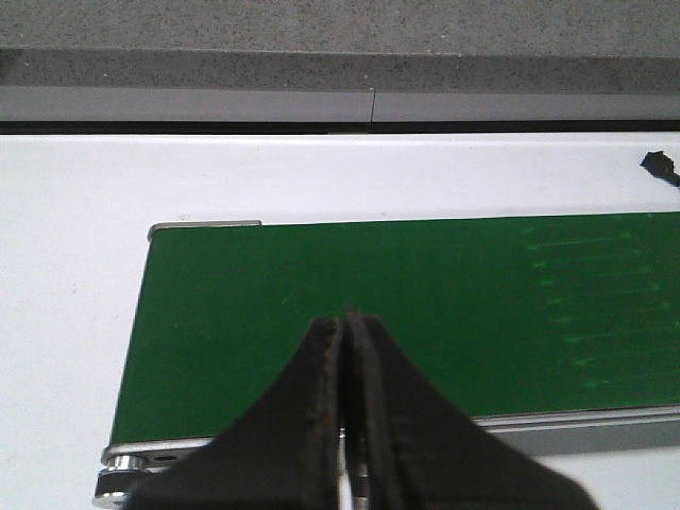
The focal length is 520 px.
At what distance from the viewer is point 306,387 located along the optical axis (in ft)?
0.277

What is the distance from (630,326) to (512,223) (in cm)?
10.3

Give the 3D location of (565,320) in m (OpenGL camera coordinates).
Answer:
(0.144, -0.057, -0.336)

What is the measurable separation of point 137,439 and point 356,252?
176 millimetres

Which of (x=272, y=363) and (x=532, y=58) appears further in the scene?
(x=532, y=58)

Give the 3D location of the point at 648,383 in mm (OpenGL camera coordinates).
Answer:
(182, -90, -310)

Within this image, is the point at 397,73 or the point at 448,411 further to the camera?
the point at 397,73

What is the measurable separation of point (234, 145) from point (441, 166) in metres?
0.213

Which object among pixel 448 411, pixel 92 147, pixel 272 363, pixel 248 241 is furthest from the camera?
pixel 92 147

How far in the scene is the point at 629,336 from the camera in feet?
1.084

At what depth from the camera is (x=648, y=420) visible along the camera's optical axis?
30.1 cm

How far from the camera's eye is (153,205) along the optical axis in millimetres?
476

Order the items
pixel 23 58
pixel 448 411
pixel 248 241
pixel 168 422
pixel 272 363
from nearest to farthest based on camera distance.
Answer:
pixel 448 411, pixel 168 422, pixel 272 363, pixel 248 241, pixel 23 58

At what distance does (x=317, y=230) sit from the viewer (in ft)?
1.240

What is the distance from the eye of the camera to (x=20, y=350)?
0.379 meters

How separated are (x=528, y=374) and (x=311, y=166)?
294 millimetres

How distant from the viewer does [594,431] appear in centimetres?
31.6

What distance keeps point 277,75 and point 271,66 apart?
1.2 centimetres

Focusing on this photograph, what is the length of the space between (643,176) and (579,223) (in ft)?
0.635

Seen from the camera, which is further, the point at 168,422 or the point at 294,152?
the point at 294,152

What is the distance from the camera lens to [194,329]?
0.322 m

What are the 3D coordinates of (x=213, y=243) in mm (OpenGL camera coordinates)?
(-90, -9, -365)

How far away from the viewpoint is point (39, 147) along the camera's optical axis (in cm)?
52.0
